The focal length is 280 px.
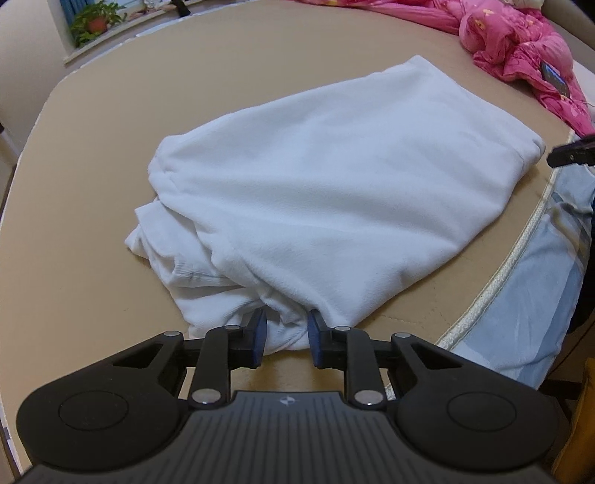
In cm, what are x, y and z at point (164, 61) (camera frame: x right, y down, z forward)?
(-33.9, -49.5, 54.2)

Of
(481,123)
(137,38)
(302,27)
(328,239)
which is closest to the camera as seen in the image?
(328,239)

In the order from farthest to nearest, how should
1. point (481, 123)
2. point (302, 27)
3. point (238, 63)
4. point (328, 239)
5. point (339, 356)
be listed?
point (302, 27), point (238, 63), point (481, 123), point (328, 239), point (339, 356)

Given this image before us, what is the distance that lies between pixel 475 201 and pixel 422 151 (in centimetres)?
6.8

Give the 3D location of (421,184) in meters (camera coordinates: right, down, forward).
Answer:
(0.106, -0.054, 0.207)

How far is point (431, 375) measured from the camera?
0.210ft

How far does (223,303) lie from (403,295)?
12.6 centimetres

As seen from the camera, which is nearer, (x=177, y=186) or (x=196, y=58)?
(x=177, y=186)

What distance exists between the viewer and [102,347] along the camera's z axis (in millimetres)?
187

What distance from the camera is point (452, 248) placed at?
0.193 metres

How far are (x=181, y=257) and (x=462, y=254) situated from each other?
22.0 cm

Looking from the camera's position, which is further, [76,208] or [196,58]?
[196,58]

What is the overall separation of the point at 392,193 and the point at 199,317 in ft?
0.543

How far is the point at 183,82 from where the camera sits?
0.429 meters

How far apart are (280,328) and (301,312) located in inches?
0.64

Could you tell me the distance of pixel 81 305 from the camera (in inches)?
8.15

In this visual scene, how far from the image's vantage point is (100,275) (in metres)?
0.224

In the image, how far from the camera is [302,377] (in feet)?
0.547

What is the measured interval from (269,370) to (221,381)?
0.109 m

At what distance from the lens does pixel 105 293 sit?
21.3 centimetres

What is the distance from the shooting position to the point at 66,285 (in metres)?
0.219

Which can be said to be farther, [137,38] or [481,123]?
[137,38]

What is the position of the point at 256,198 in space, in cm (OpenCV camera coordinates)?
(-2.7, -3.7, 19.8)
